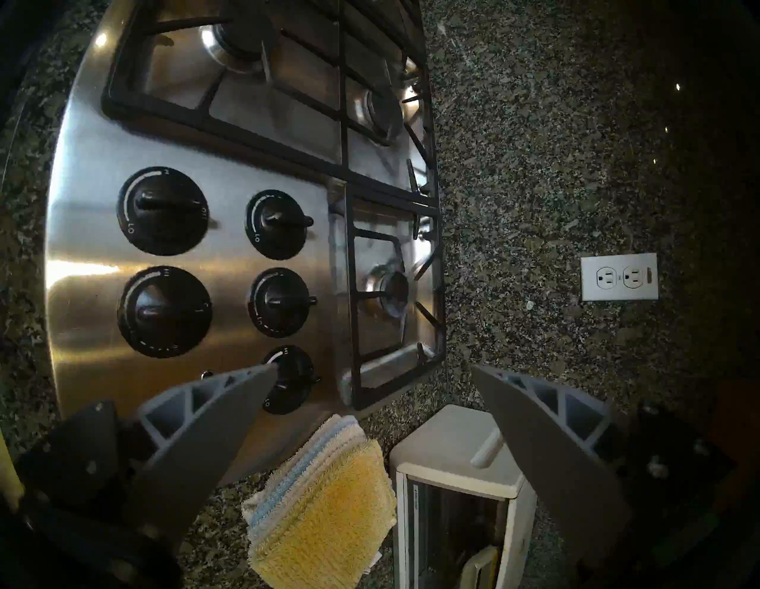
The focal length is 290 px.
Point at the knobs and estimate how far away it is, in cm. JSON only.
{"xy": [164, 209], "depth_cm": 19.5}
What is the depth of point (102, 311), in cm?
16.8
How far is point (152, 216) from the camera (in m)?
0.190
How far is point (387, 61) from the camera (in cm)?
41.1
